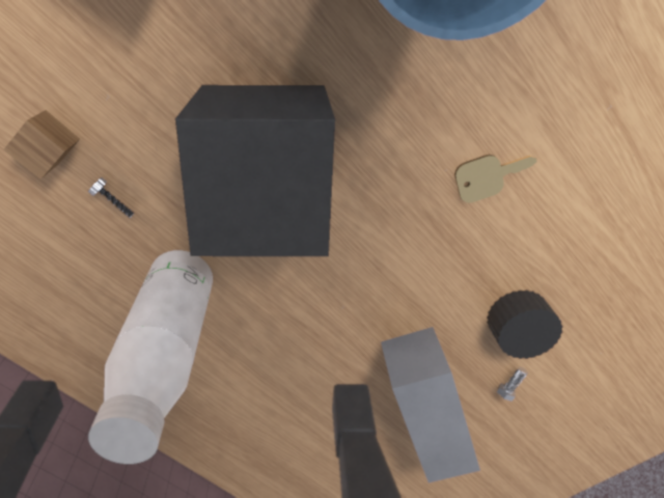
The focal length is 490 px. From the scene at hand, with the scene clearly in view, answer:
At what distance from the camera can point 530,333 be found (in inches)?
13.44

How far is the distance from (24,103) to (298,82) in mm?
154

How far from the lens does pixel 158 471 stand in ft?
1.96

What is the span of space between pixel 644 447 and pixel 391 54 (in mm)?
403

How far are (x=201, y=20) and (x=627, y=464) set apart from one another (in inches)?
19.41

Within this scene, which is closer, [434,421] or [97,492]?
[434,421]

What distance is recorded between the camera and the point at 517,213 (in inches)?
12.66

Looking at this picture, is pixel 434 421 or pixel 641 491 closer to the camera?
pixel 434 421

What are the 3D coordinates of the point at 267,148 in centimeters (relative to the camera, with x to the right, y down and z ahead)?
(-2.8, -4.3, 21.1)

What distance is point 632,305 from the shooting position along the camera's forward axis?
1.198ft

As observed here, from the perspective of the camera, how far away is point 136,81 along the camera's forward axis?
263mm

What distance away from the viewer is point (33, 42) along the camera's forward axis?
24.8 centimetres

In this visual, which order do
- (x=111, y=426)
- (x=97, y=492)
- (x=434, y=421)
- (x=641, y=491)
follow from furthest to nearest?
(x=641, y=491), (x=97, y=492), (x=434, y=421), (x=111, y=426)

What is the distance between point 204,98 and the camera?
0.24 metres

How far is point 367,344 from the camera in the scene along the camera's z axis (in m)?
0.37

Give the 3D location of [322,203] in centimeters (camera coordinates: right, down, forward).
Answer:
(-0.5, -2.1, 22.6)

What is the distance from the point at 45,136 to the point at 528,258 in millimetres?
305

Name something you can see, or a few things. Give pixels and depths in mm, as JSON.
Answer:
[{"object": "cube", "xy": [42, 143], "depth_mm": 252}, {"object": "bolt", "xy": [110, 197], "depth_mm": 286}, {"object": "key", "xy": [487, 175], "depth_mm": 304}, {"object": "block", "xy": [430, 405], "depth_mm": 335}, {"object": "box", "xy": [257, 170], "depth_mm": 216}, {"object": "cap", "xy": [524, 324], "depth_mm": 337}]
